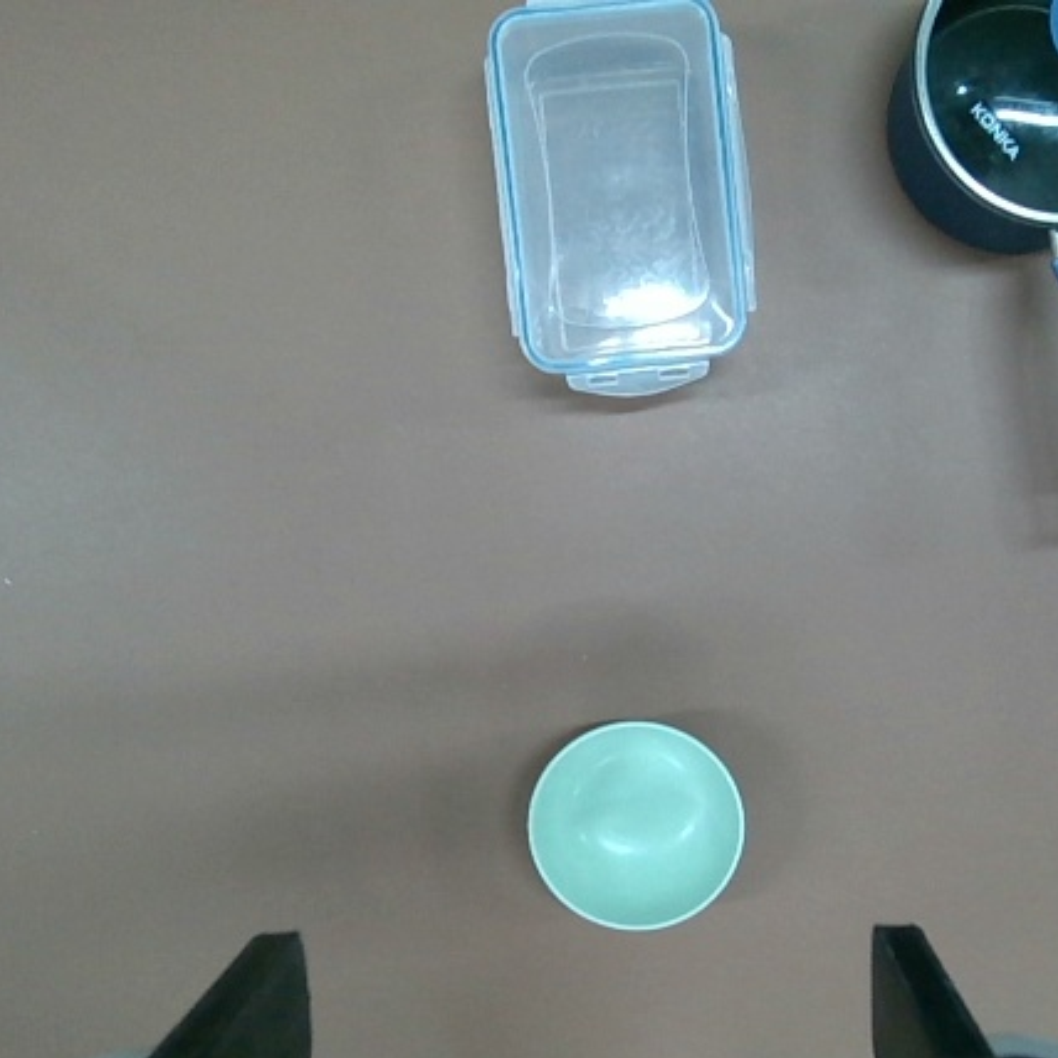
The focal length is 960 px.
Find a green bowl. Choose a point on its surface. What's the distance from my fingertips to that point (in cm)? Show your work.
Where the fingertips would meet: pixel (590, 945), depth ≈ 16.4 cm
Green bowl: pixel (634, 821), depth ≈ 63.9 cm
Ahead = object depth - fingertip depth = 63.9 - 16.4 = 47.5 cm
Right of the fingertips ≈ -0.2 cm
Down from the fingertips ≈ 9.0 cm
Total distance = √(ahead² + right² + down²) = √(47.5² + (-0.2)² + 9.0²) = 48.3 cm
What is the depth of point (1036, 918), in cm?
64.5
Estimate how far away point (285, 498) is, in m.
0.619
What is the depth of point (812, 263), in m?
0.600
